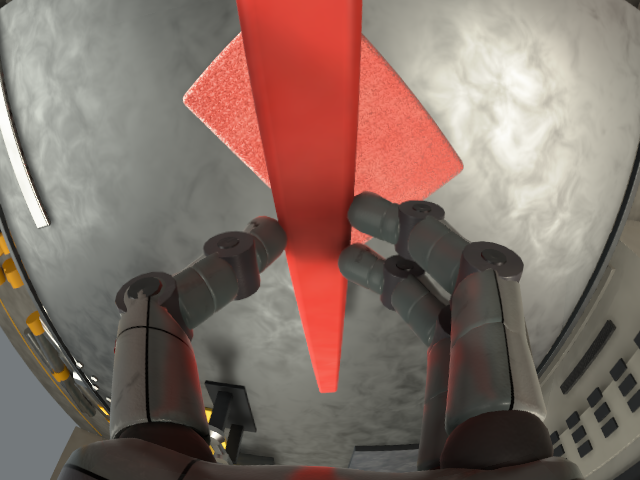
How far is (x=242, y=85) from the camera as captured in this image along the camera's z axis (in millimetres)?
338

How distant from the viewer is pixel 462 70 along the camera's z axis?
331mm

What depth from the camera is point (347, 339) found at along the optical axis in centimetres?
56.7

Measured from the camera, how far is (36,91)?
0.34m

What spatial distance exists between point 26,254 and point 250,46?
0.83m

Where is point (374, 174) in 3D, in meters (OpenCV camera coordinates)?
(0.069, -0.082, 0.388)

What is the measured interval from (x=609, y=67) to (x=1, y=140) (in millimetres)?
1105

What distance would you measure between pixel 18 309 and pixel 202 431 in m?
3.51

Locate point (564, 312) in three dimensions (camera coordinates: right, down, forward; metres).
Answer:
(0.525, 0.156, 0.524)

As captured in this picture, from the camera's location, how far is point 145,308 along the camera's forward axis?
73 millimetres

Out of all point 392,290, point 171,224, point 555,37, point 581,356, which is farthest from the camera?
point 581,356

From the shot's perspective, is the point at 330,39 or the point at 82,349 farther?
the point at 82,349

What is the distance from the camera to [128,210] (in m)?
0.45

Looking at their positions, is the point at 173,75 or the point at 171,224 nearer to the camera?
the point at 173,75

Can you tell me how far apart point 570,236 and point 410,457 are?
0.82 metres

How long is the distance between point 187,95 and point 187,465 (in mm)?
406

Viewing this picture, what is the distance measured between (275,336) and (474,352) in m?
0.56

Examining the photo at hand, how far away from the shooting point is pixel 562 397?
126.7cm

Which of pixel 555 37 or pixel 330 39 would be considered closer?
pixel 330 39

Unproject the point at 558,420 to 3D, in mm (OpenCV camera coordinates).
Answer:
(1377, 1042, 1240)

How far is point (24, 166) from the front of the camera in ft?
1.32

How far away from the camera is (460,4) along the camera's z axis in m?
0.29

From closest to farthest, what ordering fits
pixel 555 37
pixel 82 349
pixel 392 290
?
pixel 392 290
pixel 555 37
pixel 82 349
